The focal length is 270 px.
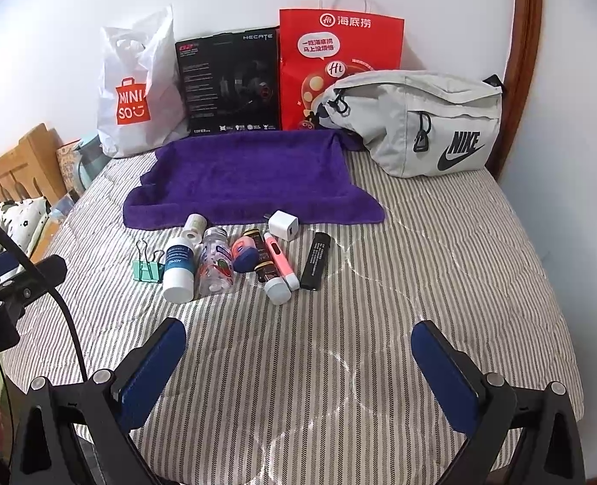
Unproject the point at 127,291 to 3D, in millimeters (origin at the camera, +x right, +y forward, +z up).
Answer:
(-219, 285, -63)

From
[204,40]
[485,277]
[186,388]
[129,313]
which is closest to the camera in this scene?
[186,388]

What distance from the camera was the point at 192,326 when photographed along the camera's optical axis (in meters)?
0.258

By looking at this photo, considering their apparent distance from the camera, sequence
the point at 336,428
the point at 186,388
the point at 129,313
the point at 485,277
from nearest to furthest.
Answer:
the point at 336,428
the point at 186,388
the point at 129,313
the point at 485,277

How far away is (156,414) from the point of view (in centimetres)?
19.2

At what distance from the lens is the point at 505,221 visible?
35.9 cm

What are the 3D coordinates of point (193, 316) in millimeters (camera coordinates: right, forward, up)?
(-114, 265, -81)

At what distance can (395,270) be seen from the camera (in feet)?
0.994

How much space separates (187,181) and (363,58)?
38.7cm

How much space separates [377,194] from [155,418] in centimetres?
41.8

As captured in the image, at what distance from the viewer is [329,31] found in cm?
35.1

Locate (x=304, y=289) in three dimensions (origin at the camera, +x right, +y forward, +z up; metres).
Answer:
(0.006, 0.290, -0.052)

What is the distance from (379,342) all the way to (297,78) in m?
0.453

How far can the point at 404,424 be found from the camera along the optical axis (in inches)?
7.37

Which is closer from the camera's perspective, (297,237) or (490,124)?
(297,237)

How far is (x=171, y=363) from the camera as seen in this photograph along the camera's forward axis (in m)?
0.088

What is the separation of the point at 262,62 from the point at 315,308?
1.462 ft

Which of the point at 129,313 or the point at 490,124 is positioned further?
the point at 490,124

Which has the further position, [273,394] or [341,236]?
[341,236]

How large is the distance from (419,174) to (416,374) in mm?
323

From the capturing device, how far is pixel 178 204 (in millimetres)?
336

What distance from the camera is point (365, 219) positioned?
35.0 cm

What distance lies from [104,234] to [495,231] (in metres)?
0.644
